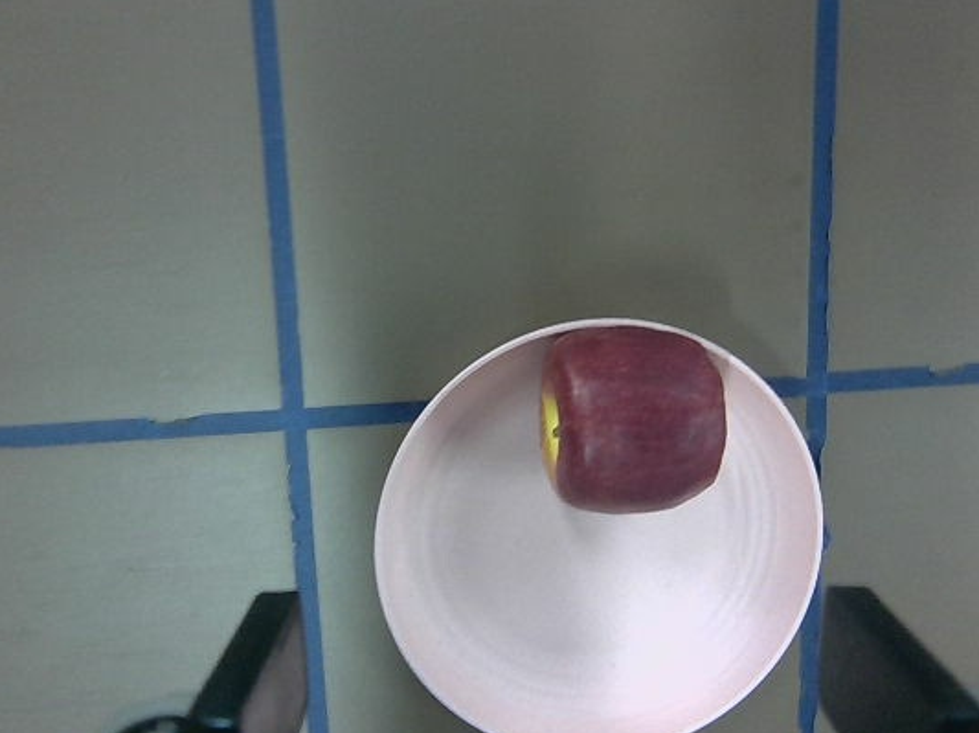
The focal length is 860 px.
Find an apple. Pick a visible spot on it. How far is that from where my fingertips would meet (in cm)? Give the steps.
Where the fingertips would meet: pixel (560, 611), depth ≈ 15.9 cm
Apple: pixel (632, 395), depth ≈ 32.1 cm
Forward = object depth - fingertip depth = 32.1 - 15.9 = 16.2 cm
Right of the fingertips ≈ 3.9 cm
Down from the fingertips ≈ -4.1 cm
Straight-line distance = sqrt(forward^2 + right^2 + down^2) = sqrt(16.2^2 + 3.9^2 + (-4.1)^2) = 17.2 cm
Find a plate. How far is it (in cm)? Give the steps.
Pixel: (583, 634)
Opposite edges: (375, 537), (821, 537)
Size in pixels = 821 - 375 = 446 px
True size ≈ 19.8 cm
Depth = focal length * true size / size in pixels = 860 * 19.8 / 446 = 38.2 cm
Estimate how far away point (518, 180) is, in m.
0.377
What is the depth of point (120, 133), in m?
0.362
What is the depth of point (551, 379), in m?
0.343
